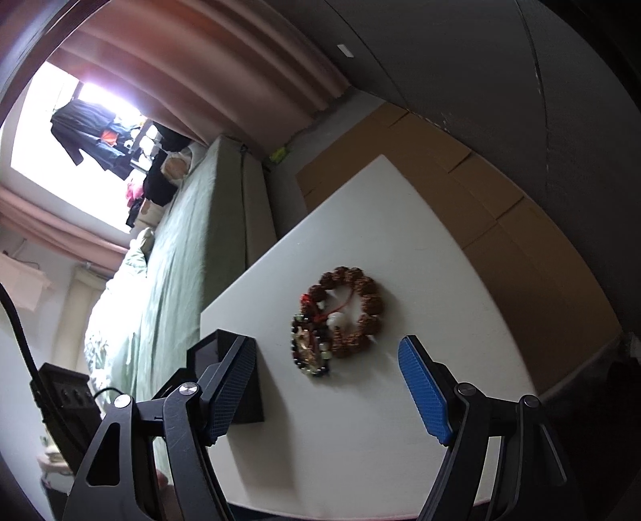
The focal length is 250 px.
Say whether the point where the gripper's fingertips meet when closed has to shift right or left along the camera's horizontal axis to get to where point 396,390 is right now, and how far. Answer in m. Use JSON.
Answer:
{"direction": "right", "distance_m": 0.056}

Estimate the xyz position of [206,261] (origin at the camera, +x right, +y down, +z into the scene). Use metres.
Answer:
(-0.310, -0.040, 0.599)

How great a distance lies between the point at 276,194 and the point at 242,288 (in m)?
1.128

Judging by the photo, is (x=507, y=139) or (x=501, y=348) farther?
(x=507, y=139)

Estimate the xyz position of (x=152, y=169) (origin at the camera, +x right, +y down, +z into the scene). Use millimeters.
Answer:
(-1302, -811, 1409)

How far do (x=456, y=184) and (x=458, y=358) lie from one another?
0.689 metres

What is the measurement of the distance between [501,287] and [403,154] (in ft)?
2.062

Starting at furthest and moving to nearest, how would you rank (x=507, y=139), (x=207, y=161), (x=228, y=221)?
1. (x=207, y=161)
2. (x=228, y=221)
3. (x=507, y=139)

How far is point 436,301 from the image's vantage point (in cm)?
18.2

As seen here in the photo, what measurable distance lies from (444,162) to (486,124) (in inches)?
10.02

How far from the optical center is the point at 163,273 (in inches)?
33.70

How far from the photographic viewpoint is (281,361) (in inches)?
10.71

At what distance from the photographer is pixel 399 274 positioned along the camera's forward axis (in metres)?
0.213

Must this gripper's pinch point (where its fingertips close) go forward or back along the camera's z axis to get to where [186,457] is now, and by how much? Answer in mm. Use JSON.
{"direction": "back", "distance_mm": 85}

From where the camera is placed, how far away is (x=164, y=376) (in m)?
0.510

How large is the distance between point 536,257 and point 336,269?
0.553 metres

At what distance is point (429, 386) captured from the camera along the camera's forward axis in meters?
0.078

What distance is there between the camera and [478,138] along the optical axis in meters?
0.555

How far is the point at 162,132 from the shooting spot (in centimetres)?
115.7

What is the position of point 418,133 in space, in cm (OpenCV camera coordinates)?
(38.3, -57.8, 82.9)

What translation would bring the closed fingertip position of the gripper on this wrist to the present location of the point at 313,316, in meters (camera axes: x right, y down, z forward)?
(-0.011, 0.003, 0.113)

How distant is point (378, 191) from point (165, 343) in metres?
0.659

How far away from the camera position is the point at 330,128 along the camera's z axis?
1.270 m

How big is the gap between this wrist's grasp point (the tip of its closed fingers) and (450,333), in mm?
100

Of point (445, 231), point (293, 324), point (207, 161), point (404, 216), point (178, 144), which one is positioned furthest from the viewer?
point (178, 144)

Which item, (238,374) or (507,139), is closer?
(238,374)

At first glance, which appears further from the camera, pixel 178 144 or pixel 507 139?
pixel 178 144
